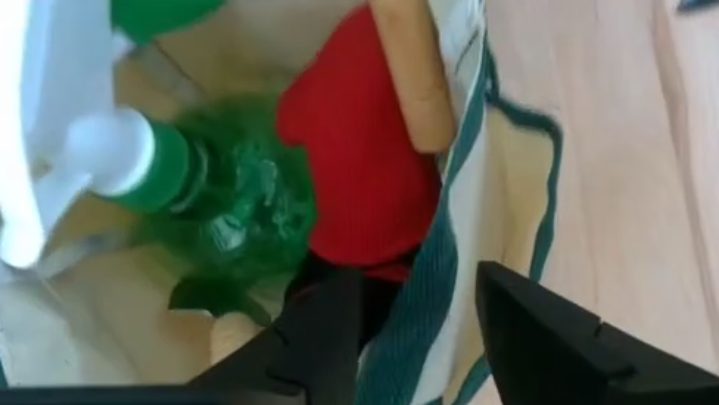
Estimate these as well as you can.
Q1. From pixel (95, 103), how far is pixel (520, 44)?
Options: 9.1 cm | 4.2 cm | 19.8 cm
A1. 19.8 cm

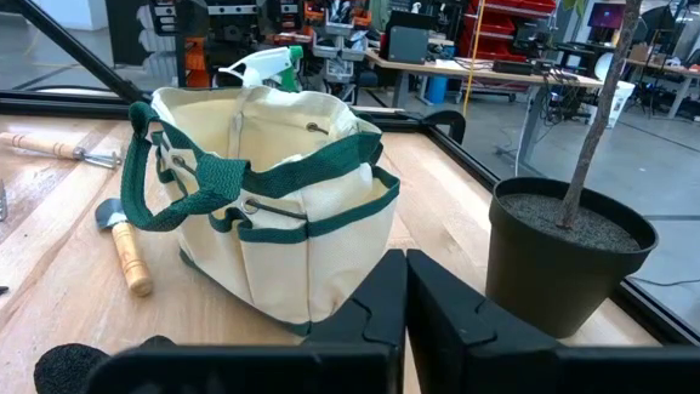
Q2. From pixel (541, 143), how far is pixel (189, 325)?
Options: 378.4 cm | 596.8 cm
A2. 378.4 cm

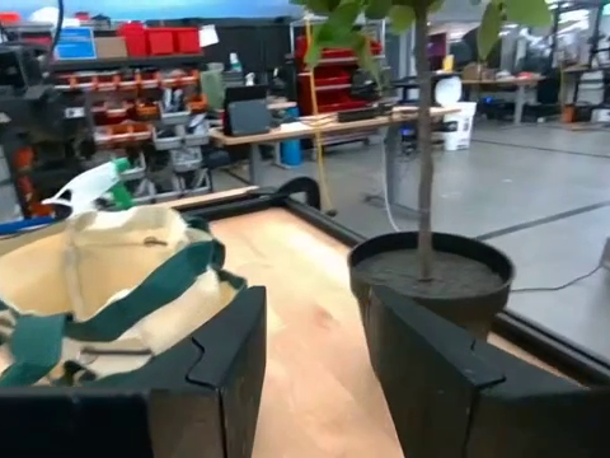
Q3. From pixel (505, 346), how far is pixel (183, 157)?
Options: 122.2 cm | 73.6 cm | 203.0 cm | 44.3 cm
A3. 203.0 cm

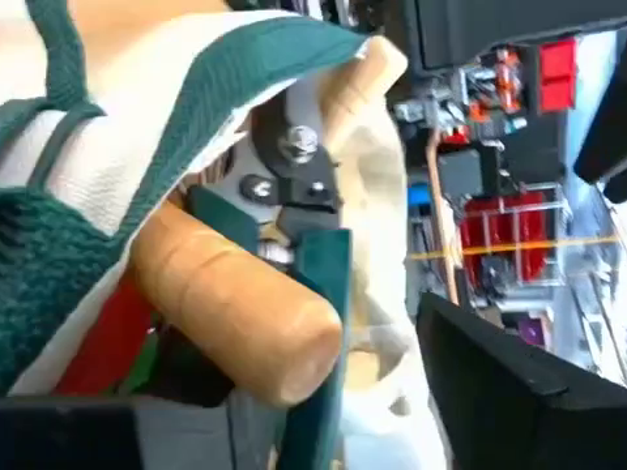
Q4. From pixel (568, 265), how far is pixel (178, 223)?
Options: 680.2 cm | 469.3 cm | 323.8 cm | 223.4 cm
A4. 469.3 cm

